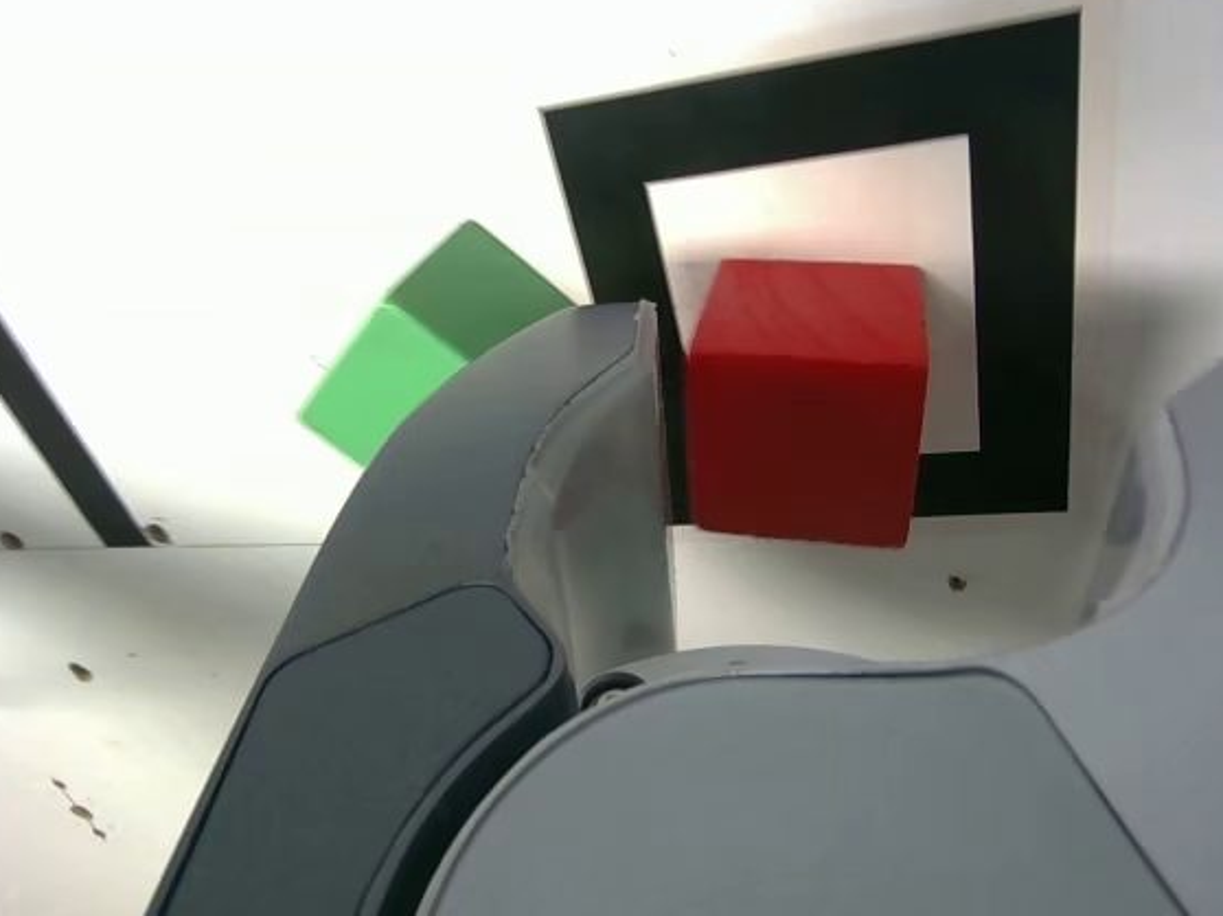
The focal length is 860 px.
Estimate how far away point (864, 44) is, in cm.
15.0
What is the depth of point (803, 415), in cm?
14.7
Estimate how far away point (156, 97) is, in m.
0.186
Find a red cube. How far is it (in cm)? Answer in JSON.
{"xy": [805, 402], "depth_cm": 14.5}
